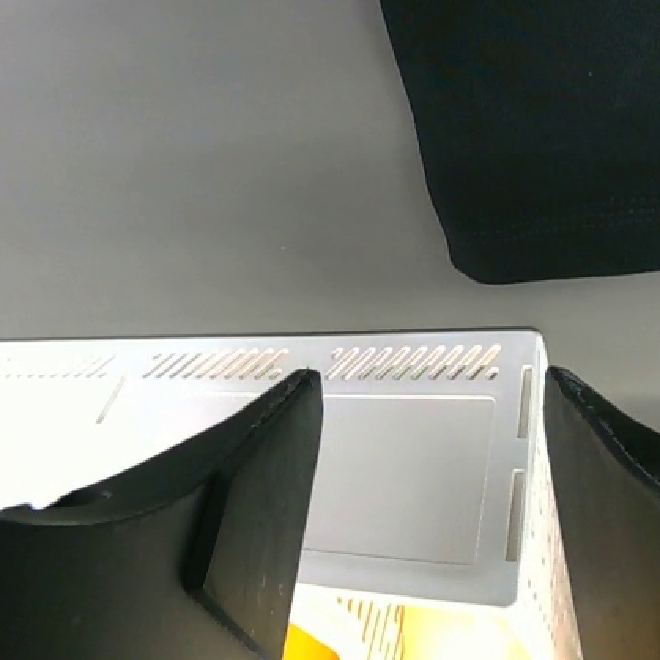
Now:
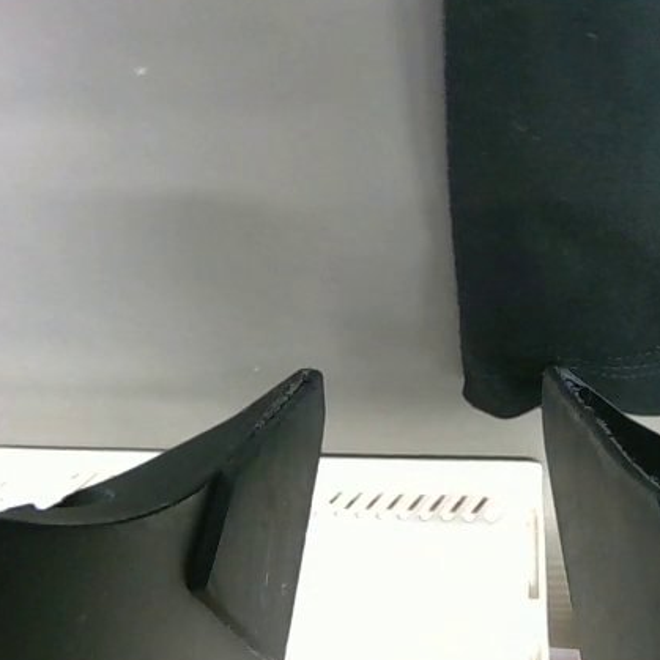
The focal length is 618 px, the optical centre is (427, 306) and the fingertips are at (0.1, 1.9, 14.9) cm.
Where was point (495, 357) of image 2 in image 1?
[468, 222]
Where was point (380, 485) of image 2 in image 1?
[387, 357]
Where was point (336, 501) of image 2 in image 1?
[348, 375]
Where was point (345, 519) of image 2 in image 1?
[357, 386]
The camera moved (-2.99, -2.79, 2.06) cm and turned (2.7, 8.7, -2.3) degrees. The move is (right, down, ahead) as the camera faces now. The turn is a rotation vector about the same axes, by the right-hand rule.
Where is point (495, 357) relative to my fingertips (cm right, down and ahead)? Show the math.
In image 1: (468, 222)
Lens distortion: small
With the camera's turn undone = (468, 222) rotated by (-2.7, -8.7, 2.3) degrees = (377, 251)
Parallax in x = 377 − 495 = -118 px
Pixels from centre = 377 − 427 = -50 px
Depth = (focal length × move right − pixels from centre × move ahead) ÷ parallax = (618 × (-2.99) − (-50) × 2.06) ÷ (-118) = (-1847.82 − (-103)) ÷ (-118) = -1744.82 ÷ (-118) = 14.8 cm
Right of the camera = (x − centre x) × depth ÷ focal length = (495 − 427) × 14.8 ÷ 618 = 1.6 cm
Down from the camera = (y − centre y) × depth ÷ focal length = (357 − 306) × 14.8 ÷ 618 = 1.2 cm
Offset = (right, down, depth) − fingertips = (1.6, 1.2, 14.8) − (0.1, 1.9, 14.9) = (1.5, -0.7, -0.1) cm
Is that point where the fingertips would close? yes
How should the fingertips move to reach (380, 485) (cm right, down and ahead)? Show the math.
In image 1: (387, 357)
Lens distortion: small
With the camera's turn undone = (387, 357) rotated by (-2.7, -8.7, 2.3) degrees = (288, 384)
Parallax in y = 384 − 485 = -101 px
Pixels from centre = 384 − 306 = 78 px
Depth = (focal length × move down − pixels from centre × move ahead) ÷ parallax = (618 × (-2.79) − 78 × 2.06) ÷ (-101) = (-1724.22 − 160.68) ÷ (-101) = -1884.9 ÷ (-101) = 18.7 cm
Right of the camera = (x − centre x) × depth ÷ focal length = (380 − 427) × 18.7 ÷ 618 = -1.4 cm
Down from the camera = (y − centre y) × depth ÷ focal length = (485 − 306) × 18.7 ÷ 618 = 5.4 cm
Offset = (right, down, depth) − fingertips = (-1.4, 5.4, 18.7) − (0.1, 1.9, 14.9) = (-1.5, 3.5, 3.8) cm
Is that point where the fingertips would close? no
